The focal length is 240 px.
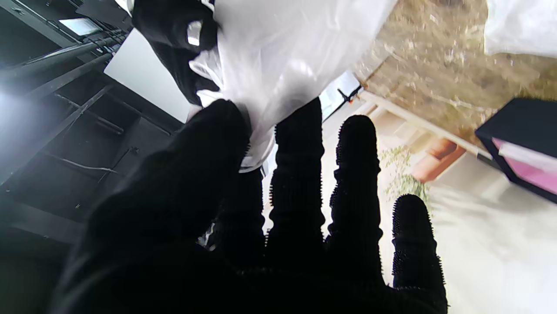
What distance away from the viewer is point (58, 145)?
2314 mm

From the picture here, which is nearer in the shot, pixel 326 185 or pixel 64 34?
pixel 326 185

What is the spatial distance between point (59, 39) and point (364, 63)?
3438 mm

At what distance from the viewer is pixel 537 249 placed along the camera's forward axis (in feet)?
1.588

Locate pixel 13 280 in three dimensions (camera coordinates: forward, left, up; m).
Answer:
(1.828, 2.119, -0.942)

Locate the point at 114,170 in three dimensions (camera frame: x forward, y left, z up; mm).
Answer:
(2656, 1886, -105)

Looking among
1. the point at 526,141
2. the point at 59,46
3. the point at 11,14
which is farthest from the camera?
the point at 59,46

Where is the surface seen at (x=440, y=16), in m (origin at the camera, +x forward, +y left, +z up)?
(0.332, -0.224, 0.203)

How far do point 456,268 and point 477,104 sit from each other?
39.2 centimetres

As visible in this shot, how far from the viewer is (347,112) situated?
45.74 inches

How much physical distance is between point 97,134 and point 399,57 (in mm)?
3095

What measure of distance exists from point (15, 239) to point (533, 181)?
303.9cm

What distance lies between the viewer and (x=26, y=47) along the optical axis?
2343 millimetres

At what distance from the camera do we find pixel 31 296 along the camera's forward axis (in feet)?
6.171

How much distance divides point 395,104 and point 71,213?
2.955 metres

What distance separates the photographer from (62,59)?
2.465 m

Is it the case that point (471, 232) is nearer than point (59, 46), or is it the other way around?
point (471, 232)

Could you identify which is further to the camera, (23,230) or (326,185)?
(23,230)

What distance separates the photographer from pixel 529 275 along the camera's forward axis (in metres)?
0.474

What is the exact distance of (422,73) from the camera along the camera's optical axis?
50.2 cm

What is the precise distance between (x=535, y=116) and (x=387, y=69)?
0.404m

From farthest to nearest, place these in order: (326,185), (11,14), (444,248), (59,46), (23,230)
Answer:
(59,46) > (11,14) > (23,230) > (326,185) > (444,248)

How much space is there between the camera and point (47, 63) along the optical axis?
2322 mm
